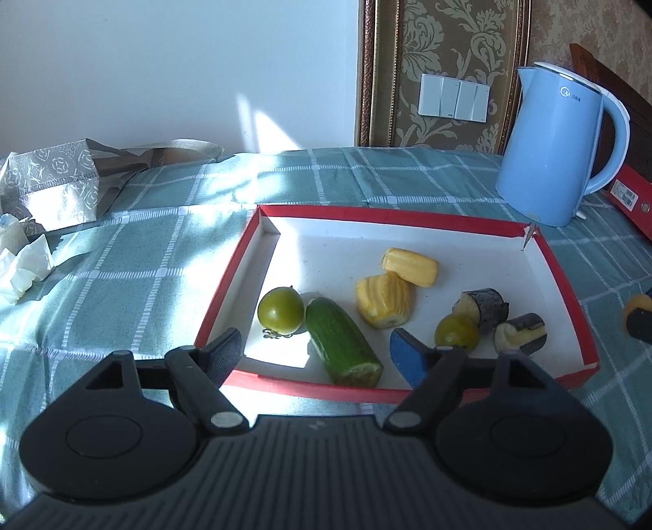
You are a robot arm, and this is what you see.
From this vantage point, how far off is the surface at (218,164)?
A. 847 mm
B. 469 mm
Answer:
B.
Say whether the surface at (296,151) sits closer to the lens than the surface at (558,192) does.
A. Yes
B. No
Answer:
B.
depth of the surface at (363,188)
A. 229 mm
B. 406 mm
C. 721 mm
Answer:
B.
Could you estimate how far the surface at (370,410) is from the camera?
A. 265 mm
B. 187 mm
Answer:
B.
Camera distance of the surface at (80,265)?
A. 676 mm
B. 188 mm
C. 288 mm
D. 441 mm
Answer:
C.
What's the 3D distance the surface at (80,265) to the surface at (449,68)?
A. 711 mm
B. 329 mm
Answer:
A.
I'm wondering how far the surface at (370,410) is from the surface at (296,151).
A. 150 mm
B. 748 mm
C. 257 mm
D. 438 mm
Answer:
D.
